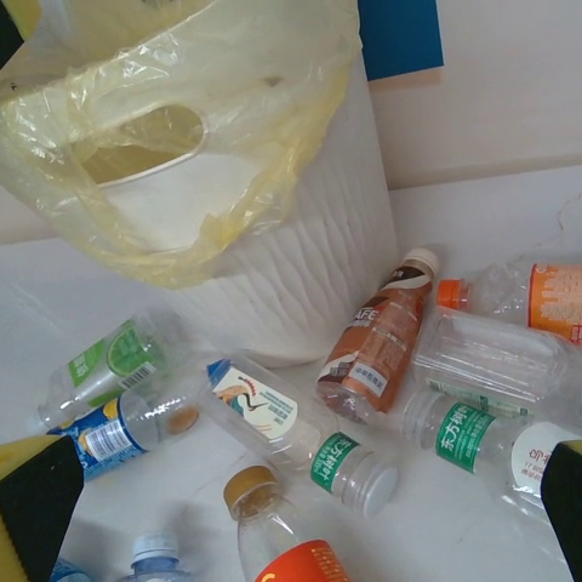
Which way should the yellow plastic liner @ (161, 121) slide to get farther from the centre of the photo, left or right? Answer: left
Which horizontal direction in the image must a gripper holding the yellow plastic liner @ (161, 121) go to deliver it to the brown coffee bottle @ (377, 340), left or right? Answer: right
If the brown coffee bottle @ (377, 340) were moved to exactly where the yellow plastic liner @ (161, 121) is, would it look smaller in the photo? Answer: no
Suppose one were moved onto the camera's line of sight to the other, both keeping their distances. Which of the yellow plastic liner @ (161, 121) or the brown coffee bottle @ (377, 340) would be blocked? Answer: the brown coffee bottle
